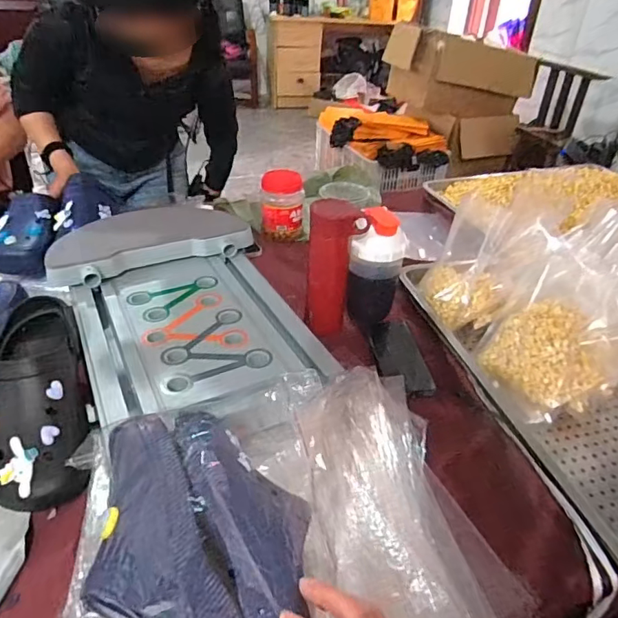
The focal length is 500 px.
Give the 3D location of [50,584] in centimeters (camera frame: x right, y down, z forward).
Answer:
(-25.2, 26.7, 49.3)

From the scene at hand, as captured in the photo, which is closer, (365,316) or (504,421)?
(504,421)

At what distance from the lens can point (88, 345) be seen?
2.258 ft

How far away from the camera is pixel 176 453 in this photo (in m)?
0.459

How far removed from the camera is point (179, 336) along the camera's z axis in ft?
2.352

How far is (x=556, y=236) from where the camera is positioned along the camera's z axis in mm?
813

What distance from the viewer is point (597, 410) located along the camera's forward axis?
28.83 inches

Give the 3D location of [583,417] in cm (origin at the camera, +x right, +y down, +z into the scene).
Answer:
(39.3, 15.4, 72.0)

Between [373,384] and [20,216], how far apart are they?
79.1cm

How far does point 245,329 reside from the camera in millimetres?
726

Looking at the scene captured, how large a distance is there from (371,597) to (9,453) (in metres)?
0.405

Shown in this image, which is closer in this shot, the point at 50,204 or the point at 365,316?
the point at 365,316

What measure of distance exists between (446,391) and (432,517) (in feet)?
0.711

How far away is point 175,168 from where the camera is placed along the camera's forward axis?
142.3 cm

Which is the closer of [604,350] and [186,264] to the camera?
[604,350]

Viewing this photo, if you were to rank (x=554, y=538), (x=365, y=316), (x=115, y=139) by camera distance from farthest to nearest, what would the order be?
(x=115, y=139)
(x=365, y=316)
(x=554, y=538)

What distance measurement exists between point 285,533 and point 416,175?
267.7 cm

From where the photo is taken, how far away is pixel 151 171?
1.342 meters

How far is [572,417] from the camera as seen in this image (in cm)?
71.3

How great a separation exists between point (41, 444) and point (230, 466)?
240mm

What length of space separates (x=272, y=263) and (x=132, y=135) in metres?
0.558

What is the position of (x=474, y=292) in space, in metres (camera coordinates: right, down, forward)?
(0.281, -0.028, 0.843)

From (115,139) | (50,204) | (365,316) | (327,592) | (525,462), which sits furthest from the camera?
(115,139)
